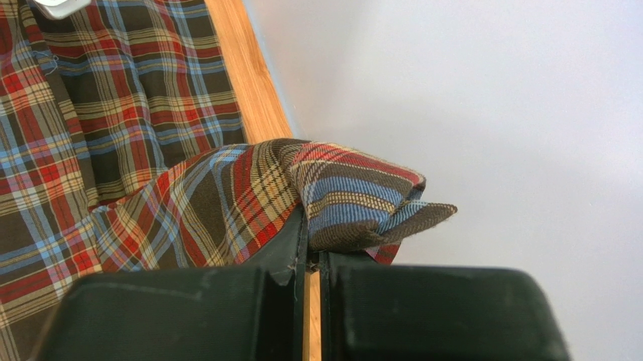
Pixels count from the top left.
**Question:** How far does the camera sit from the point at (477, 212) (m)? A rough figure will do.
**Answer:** 0.42 m

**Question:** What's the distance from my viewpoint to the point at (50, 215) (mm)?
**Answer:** 401 mm

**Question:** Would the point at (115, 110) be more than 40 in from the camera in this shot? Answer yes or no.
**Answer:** No

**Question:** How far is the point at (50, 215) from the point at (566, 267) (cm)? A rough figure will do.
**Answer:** 62 cm

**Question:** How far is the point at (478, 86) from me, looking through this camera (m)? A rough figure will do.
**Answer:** 0.39 m

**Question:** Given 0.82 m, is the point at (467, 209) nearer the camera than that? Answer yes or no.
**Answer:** Yes

